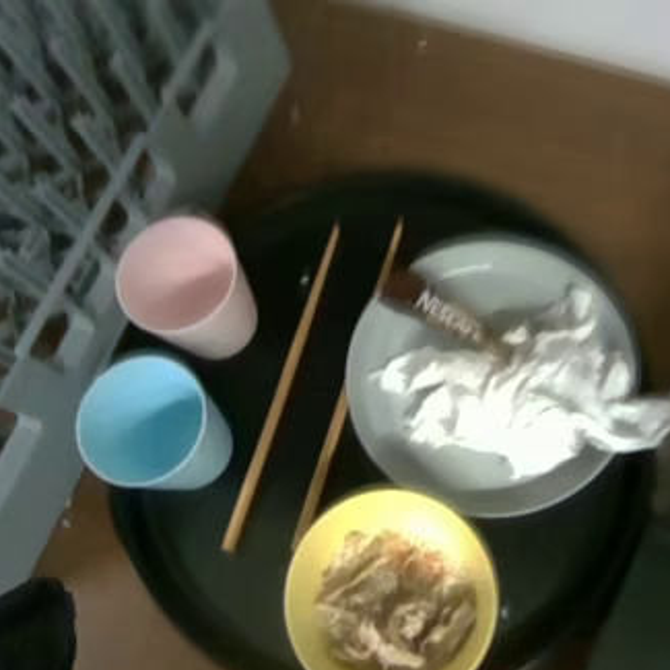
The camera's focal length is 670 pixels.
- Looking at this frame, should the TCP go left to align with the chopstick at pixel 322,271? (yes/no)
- yes
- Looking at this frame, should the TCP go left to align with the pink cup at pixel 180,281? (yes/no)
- yes
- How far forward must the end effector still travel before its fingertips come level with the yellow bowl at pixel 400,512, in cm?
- It's 26.1 cm.
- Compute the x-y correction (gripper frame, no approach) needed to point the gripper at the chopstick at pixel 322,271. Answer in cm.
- To line the gripper up with the chopstick at pixel 322,271 in its own frame, it should move 5.0 cm to the left and 6.6 cm down.
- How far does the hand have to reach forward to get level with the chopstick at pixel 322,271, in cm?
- 40.2 cm.
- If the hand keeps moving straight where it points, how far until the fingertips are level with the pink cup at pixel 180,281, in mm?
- Estimated 343 mm.
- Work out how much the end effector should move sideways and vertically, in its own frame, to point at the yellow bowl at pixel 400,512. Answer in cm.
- It's 0.6 cm to the right and 17.5 cm down.
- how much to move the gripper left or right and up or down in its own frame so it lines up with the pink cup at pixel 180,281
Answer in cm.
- The in-plane displacement from the gripper axis to the pink cup at pixel 180,281 amounts to 13.6 cm to the left and 5.6 cm down.
